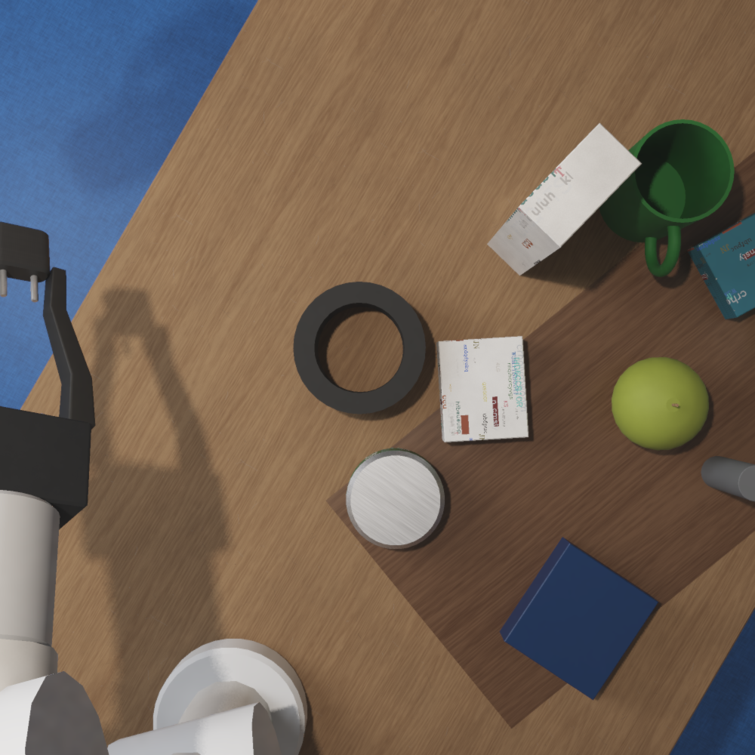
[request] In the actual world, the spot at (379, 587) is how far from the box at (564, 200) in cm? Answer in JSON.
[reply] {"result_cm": 38}
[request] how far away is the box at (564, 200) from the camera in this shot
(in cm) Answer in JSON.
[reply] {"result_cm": 64}
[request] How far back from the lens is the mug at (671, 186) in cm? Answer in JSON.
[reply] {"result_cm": 82}
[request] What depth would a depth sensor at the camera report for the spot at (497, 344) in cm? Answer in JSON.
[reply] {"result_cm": 79}
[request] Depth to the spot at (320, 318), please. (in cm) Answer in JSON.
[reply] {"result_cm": 77}
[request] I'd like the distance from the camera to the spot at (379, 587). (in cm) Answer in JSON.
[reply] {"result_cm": 82}
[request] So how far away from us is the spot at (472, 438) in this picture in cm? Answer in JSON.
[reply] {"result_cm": 79}
